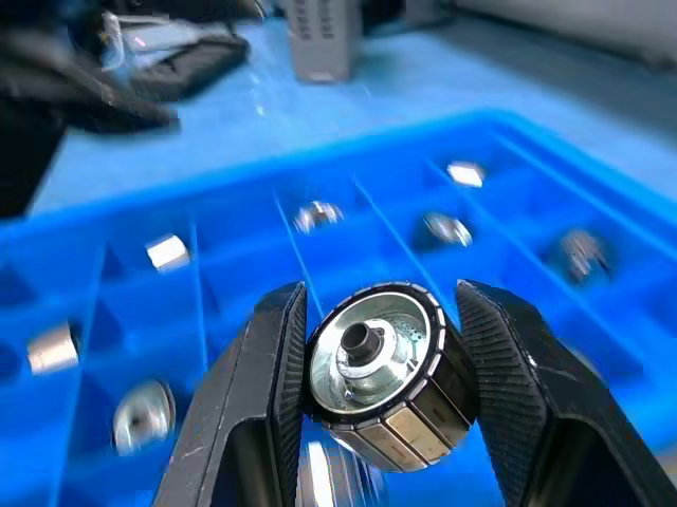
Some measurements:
Let me know the depth of the metal roller near [379, 371].
Answer: Roughly 7.7 cm.
Let me know the depth of the spot at pixel [480, 342].
Answer: Roughly 8.4 cm.
Let me know the depth of the spot at pixel [378, 338].
Answer: Roughly 8.3 cm.
Let me know the depth of the spot at pixel [566, 374].
Answer: Roughly 6.3 cm.
Let me know the depth of the spot at pixel [372, 263].
Answer: Roughly 25.2 cm.
Let me know the depth of the spot at pixel [67, 371].
Answer: Roughly 19.0 cm.
